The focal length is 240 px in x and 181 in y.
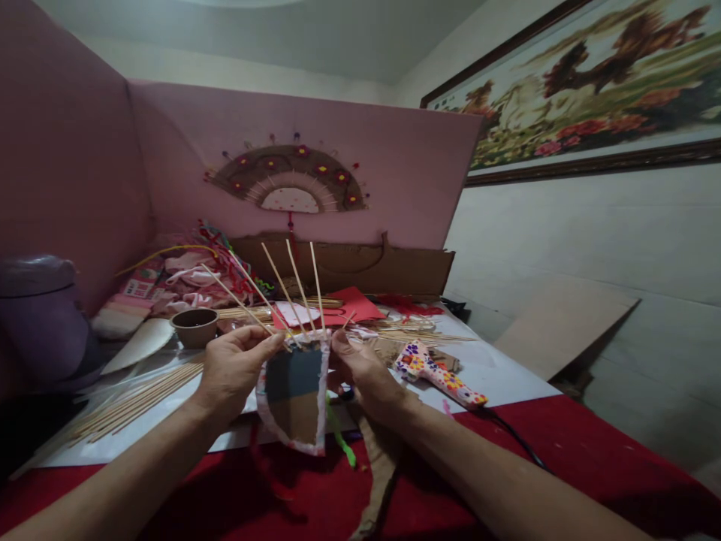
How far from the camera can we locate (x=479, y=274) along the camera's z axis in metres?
1.729

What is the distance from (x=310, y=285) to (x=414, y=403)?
0.463m

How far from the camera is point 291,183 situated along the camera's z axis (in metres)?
0.531

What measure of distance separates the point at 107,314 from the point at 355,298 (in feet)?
1.575

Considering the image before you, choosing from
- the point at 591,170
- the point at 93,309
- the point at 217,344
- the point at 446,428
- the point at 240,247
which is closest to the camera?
the point at 217,344

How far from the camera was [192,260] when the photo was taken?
0.458m

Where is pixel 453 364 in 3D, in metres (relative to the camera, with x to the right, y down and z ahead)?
(0.141, 0.200, 0.417)

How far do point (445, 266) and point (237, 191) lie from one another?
2.086ft

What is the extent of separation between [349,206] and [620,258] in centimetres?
126.2

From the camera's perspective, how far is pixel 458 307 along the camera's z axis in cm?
181.3

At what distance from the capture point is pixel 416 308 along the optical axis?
637 millimetres

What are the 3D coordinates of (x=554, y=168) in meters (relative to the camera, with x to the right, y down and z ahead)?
(0.877, -0.636, 1.331)

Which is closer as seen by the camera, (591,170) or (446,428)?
(446,428)

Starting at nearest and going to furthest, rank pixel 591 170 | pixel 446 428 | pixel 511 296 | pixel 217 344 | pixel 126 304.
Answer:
pixel 217 344 → pixel 446 428 → pixel 126 304 → pixel 591 170 → pixel 511 296

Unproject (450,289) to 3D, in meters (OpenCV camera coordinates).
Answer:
(0.640, 0.188, 1.949)

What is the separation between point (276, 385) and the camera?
0.237m

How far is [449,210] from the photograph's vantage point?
704mm

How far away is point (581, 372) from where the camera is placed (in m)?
1.341

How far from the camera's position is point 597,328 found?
1.302 m

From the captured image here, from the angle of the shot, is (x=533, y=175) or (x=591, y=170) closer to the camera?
(x=591, y=170)

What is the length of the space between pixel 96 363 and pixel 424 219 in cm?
76.6

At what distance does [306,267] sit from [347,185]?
287mm

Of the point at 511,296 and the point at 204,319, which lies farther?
the point at 511,296
